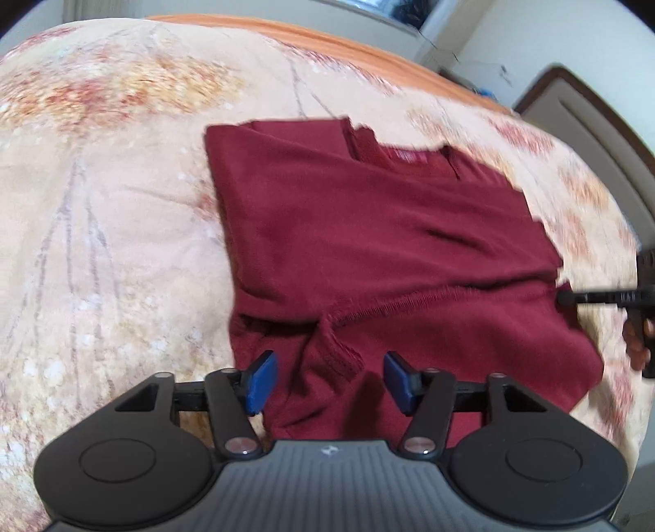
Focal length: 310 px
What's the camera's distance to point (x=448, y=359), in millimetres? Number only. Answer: 183
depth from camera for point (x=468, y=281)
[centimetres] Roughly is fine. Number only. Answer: 24
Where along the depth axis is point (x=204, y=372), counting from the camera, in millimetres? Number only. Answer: 144
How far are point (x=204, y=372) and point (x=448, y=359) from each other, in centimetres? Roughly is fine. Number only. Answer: 15
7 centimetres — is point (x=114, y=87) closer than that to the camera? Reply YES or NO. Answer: NO
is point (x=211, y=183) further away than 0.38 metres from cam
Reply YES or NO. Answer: NO
